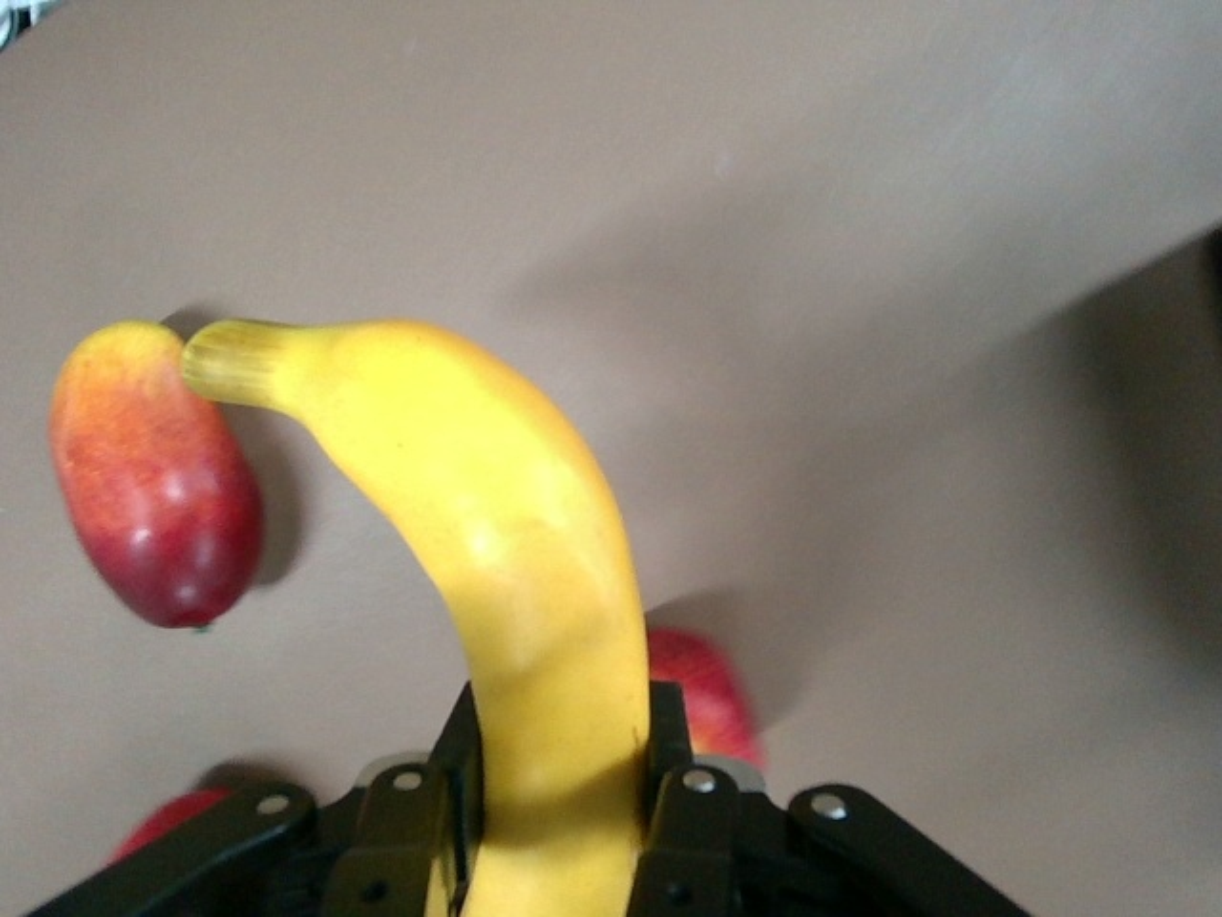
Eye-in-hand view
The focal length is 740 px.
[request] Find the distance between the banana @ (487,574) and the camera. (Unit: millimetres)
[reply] The depth is 128mm.
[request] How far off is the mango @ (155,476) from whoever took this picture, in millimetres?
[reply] Somewhere near 271mm.
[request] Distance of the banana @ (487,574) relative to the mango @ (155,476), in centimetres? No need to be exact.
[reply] Straight line: 21cm.
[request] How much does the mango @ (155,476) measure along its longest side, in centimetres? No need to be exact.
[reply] My estimate is 11cm.
